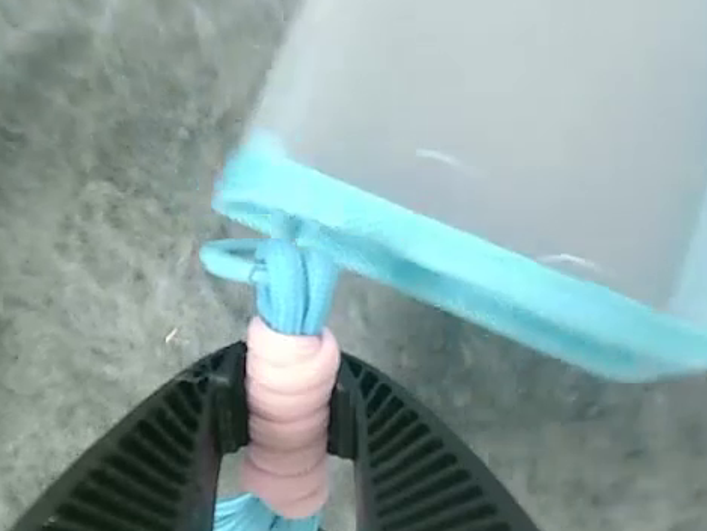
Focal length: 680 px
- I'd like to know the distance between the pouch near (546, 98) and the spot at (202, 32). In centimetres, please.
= 9.6
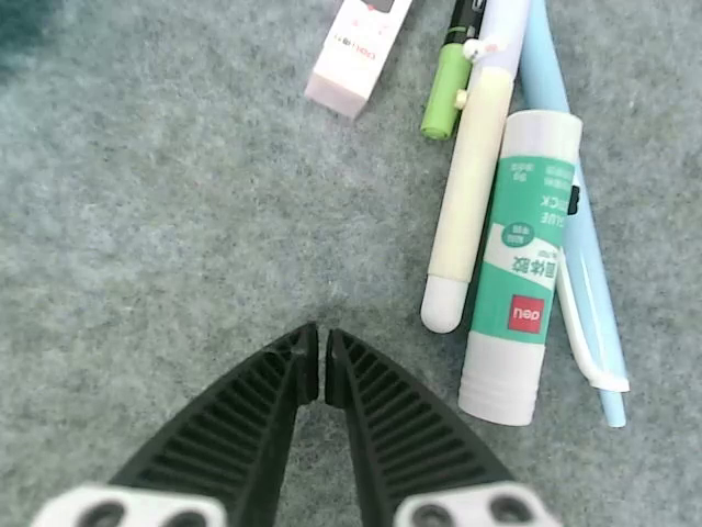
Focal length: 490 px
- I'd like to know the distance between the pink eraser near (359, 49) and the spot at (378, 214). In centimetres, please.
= 4.4
